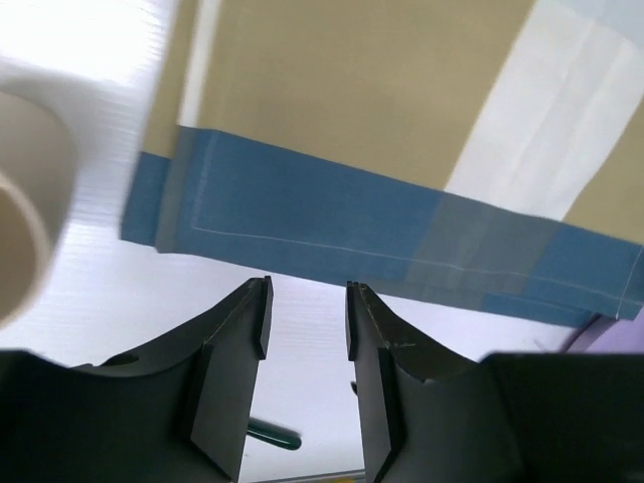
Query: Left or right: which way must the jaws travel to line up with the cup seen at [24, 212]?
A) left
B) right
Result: A)
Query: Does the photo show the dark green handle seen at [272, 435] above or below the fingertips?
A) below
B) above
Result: A)
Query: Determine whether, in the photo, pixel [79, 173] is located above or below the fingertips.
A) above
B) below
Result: A)
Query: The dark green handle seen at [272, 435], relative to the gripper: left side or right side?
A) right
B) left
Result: B)
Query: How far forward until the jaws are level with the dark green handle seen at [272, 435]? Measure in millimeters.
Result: 13 mm
